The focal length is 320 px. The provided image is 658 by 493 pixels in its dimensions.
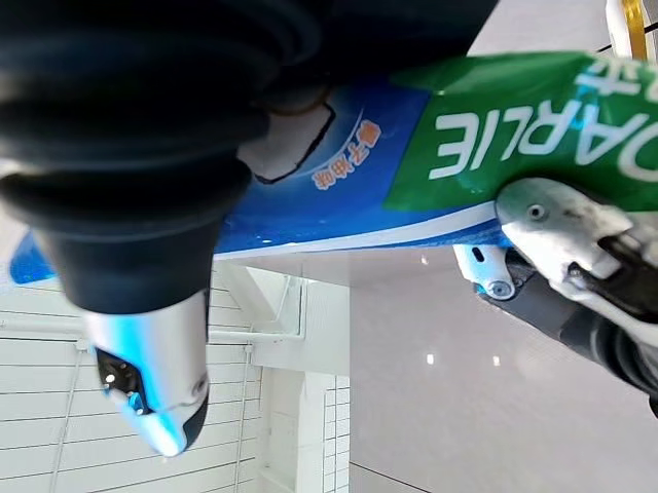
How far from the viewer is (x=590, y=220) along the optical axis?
0.175m

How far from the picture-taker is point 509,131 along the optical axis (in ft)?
0.408

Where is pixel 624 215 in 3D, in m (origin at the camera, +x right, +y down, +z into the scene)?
(0.173, -0.025, 0.178)

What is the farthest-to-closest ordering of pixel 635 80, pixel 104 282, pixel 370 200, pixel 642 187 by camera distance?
1. pixel 642 187
2. pixel 635 80
3. pixel 370 200
4. pixel 104 282

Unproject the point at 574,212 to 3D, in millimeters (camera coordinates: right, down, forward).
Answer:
(144, -26, 179)

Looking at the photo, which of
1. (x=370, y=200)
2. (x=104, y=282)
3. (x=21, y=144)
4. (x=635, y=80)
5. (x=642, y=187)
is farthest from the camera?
(x=642, y=187)

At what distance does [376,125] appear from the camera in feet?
0.393

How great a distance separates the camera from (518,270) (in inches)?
10.40

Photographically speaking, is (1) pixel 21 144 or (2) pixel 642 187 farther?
(2) pixel 642 187

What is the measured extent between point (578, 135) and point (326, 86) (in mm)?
108

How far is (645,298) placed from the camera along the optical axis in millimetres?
165

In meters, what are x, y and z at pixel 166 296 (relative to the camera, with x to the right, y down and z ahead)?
(-0.053, 0.013, 0.118)

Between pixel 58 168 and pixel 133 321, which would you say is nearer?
pixel 58 168

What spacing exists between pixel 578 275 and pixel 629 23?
1.191 ft

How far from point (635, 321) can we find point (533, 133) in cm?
12.9

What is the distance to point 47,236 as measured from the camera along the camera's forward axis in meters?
0.072

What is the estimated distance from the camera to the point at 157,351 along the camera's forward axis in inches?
5.13

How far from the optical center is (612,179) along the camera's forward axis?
7.00 inches

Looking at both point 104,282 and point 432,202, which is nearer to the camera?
point 104,282

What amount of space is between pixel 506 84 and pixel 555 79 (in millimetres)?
20

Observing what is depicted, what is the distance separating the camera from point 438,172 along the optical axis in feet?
0.429

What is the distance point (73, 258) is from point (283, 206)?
77 mm

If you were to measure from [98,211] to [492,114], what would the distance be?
130mm
